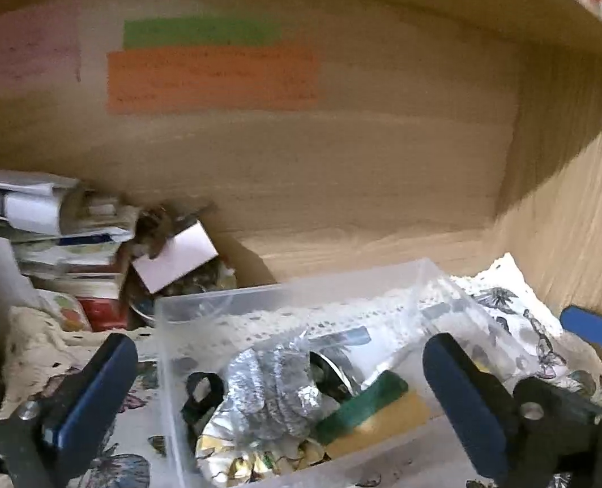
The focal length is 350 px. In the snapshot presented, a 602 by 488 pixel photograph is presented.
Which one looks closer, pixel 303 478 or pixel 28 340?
pixel 303 478

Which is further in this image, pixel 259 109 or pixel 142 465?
pixel 259 109

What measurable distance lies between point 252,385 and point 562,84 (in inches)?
19.60

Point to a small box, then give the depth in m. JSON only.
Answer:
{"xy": [176, 257], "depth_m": 0.290}

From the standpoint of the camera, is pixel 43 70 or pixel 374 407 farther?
pixel 43 70

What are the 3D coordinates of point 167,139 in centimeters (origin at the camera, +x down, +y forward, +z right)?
(-10.1, 30.7, -12.8)

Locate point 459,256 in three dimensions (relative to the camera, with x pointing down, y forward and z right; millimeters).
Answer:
(20, 516, 253)

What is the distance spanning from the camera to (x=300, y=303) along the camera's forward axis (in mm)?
323

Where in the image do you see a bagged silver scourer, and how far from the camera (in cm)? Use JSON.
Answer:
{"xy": [276, 393], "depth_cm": 20.2}

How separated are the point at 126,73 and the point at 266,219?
0.705 feet

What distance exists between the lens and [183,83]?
0.286m

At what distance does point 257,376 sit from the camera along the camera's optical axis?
209 mm

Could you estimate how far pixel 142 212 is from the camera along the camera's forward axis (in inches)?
11.65

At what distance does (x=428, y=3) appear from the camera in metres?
0.269

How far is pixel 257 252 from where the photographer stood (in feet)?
1.314

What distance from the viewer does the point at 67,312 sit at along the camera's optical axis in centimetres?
22.8

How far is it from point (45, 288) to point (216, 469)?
0.182 metres

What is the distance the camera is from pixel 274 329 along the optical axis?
0.323 metres

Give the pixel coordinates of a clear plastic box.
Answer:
(191, 473)

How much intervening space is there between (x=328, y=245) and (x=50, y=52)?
14.87 inches
